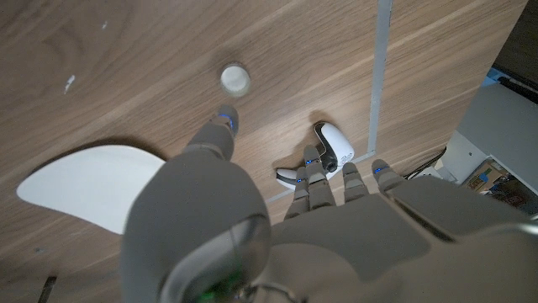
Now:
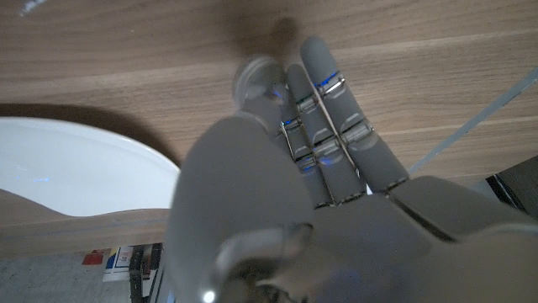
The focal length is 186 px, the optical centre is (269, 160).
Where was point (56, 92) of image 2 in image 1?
[89, 133]
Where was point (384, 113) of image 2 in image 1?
[294, 71]
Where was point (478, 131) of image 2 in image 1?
[396, 55]
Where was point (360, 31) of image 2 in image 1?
[227, 26]
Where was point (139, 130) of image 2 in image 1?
[139, 145]
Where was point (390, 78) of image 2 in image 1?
[273, 45]
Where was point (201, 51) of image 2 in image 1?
[149, 77]
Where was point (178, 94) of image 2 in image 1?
[150, 110]
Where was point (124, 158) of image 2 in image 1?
[136, 169]
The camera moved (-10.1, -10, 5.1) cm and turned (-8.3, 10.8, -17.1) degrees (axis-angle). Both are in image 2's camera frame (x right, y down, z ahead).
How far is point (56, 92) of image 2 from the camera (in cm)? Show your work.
Same point in image 1: (89, 133)
Lens distortion: small
With the camera's turn undone = (89, 133) rotated by (8.3, -10.8, 17.1) degrees = (17, 19)
Disparity in y = 19 - 92 = -73 px
Pixels from centre = 19 - 160 = -141 px
Depth = (focal length * move down - pixels from centre * move ahead) / disparity = (186 * (-10) - (-141) * 5.1) / (-73) = (-1860 - (-719.1)) / (-73) = -1140.9 / (-73) = 15.6 cm
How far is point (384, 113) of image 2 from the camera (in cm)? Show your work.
Same point in image 1: (294, 71)
Lens distortion: small, but non-square pixels can throw off triangulation
Estimated depth ~ 20.4 cm
